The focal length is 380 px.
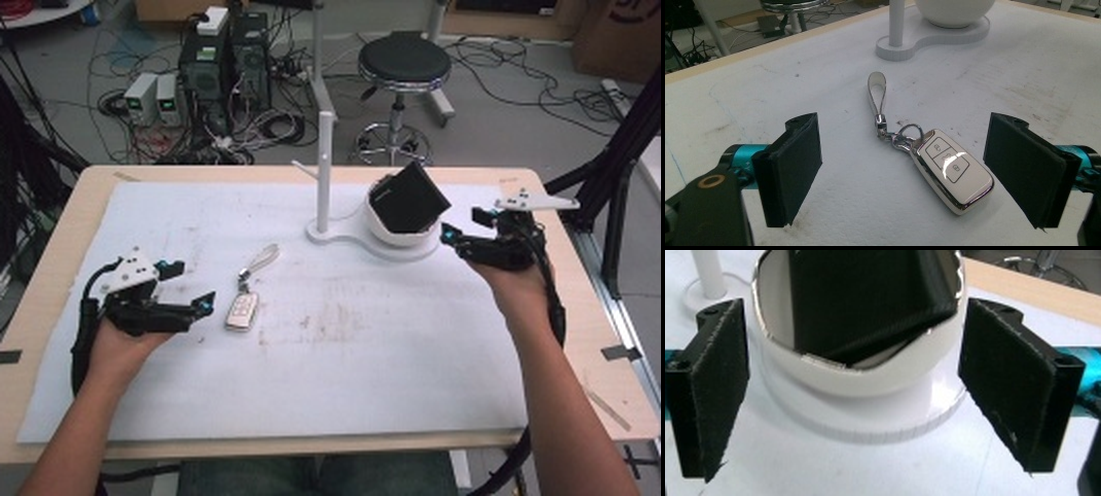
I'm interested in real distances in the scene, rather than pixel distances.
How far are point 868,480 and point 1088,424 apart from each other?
16.1 centimetres

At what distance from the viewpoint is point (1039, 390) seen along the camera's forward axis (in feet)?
0.285

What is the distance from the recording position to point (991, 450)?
0.868ft

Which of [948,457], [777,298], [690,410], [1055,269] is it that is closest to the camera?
[690,410]

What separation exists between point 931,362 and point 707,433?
0.161 metres

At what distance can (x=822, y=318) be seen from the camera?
21.4cm

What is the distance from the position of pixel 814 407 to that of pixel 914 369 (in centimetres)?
7.5

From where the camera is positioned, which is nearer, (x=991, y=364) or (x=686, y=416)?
(x=686, y=416)

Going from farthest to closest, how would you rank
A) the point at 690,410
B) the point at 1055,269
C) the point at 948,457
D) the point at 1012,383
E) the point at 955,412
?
1. the point at 1055,269
2. the point at 955,412
3. the point at 948,457
4. the point at 1012,383
5. the point at 690,410

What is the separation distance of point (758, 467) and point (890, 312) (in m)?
0.131

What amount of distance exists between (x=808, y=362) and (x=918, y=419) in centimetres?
9.0

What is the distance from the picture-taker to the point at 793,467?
0.235 meters

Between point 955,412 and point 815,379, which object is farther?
point 955,412

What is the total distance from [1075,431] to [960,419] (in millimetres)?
79

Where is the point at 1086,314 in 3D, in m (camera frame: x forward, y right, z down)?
(0.386, 0.191, -0.057)

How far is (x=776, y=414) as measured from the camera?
0.844 feet

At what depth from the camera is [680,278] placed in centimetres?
33.7

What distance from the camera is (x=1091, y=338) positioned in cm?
34.5

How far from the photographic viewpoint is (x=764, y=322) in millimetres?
215

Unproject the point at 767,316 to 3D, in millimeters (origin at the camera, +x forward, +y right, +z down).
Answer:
(223, -72, -35)

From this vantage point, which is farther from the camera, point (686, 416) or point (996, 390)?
point (996, 390)

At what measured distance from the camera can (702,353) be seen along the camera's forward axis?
76 millimetres

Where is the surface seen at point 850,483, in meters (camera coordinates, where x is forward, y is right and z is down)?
(0.235, -0.021, 0.068)
